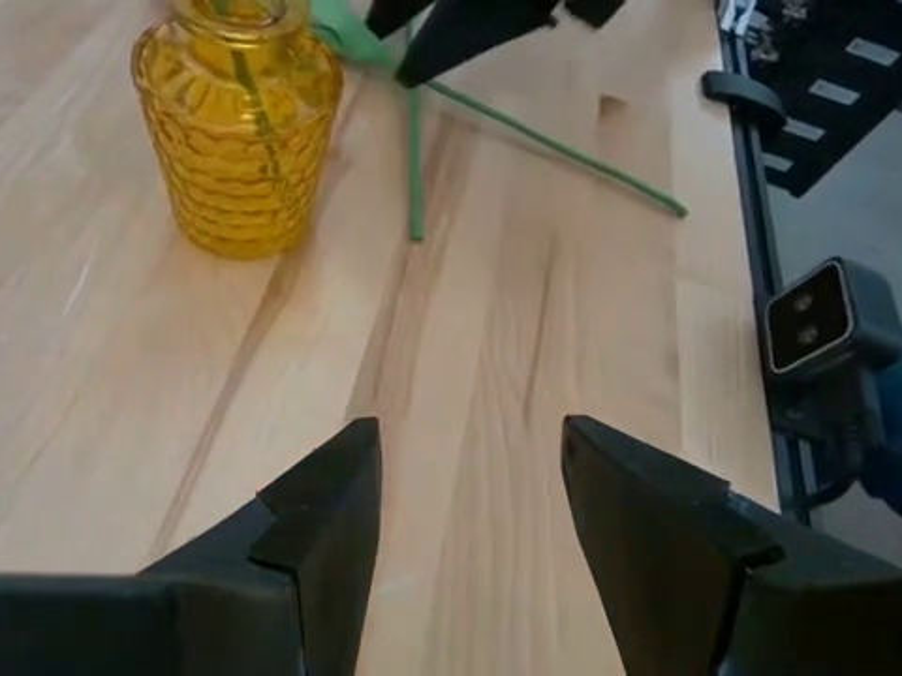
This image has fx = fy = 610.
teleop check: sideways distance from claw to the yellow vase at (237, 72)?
left 6.6 cm
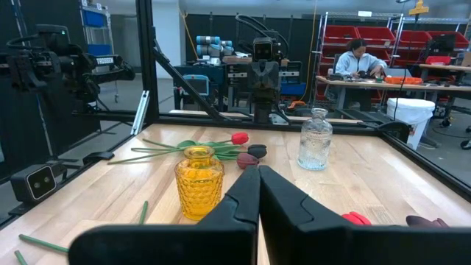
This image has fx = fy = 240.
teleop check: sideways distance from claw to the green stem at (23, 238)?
left 28.4 cm
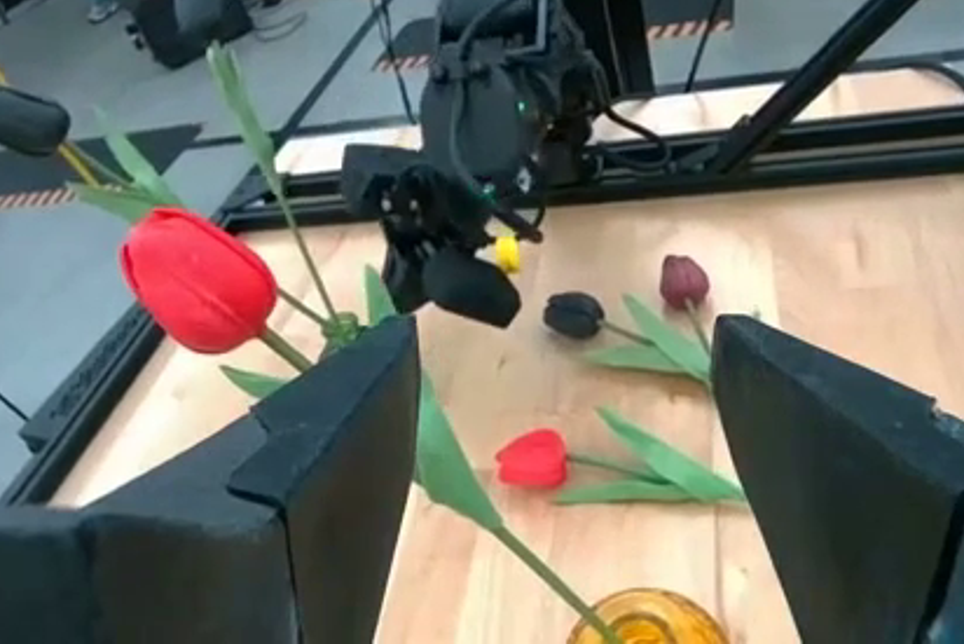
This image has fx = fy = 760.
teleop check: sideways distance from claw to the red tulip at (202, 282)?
left 9.5 cm
